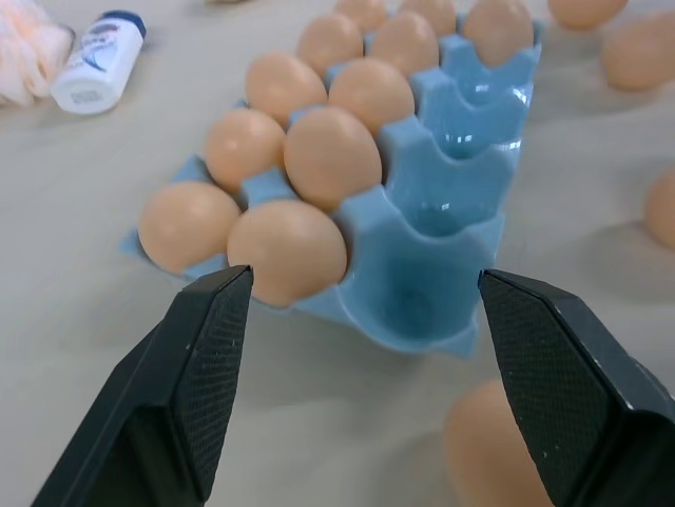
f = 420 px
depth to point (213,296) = 75 millimeters.
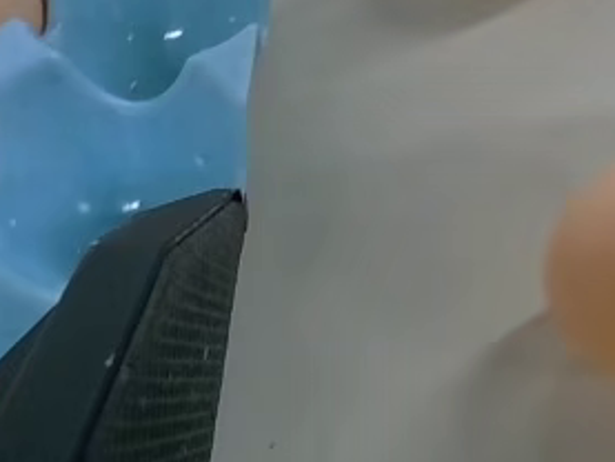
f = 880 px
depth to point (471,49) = 214 millimeters.
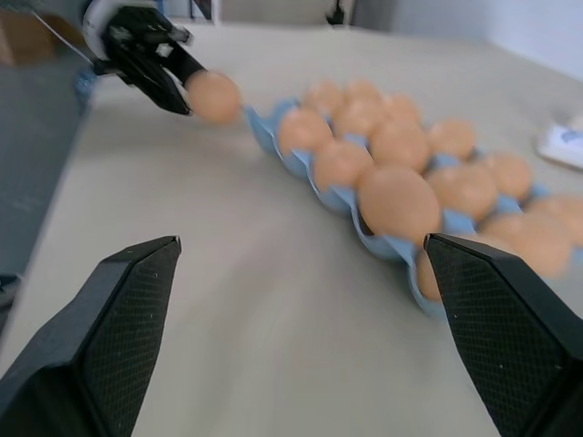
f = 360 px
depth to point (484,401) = 74 millimeters.
